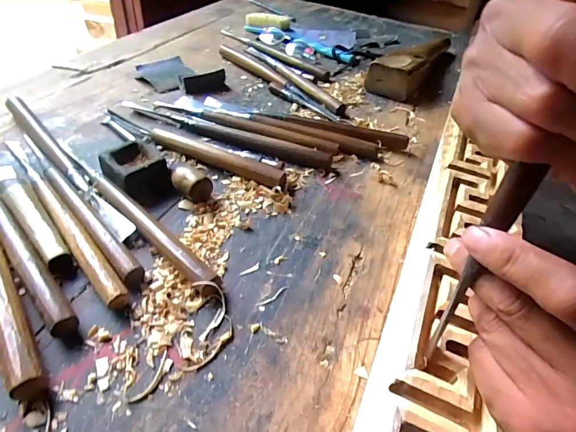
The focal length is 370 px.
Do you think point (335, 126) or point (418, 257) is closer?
point (418, 257)

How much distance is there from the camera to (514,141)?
147 millimetres

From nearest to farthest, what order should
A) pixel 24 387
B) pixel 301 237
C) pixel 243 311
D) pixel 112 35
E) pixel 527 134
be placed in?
pixel 527 134, pixel 24 387, pixel 243 311, pixel 301 237, pixel 112 35

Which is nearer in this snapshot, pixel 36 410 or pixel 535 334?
pixel 535 334

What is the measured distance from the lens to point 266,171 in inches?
14.56

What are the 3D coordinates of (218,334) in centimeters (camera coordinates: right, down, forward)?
(-4.7, 8.1, 25.5)

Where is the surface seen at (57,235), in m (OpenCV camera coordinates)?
(-0.178, 0.015, 0.289)

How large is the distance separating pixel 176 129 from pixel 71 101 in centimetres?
14.6

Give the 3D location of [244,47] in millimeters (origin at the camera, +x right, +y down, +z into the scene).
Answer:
(-74, -291, 644)

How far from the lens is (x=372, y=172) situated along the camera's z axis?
0.406 m

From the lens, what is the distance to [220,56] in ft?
1.985

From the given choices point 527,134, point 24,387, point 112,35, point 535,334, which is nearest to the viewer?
point 527,134

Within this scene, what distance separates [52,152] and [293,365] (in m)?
0.310

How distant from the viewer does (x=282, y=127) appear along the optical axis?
17.18 inches

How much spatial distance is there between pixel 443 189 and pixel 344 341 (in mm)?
179

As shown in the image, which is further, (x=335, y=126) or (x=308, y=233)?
(x=335, y=126)

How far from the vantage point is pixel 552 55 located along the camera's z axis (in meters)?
0.123

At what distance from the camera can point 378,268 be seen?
12.16 inches

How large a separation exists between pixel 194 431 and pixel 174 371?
0.038 meters

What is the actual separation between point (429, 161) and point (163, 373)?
1.158 ft

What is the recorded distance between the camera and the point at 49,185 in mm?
336

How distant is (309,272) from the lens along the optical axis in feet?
0.985

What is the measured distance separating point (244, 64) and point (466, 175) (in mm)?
375
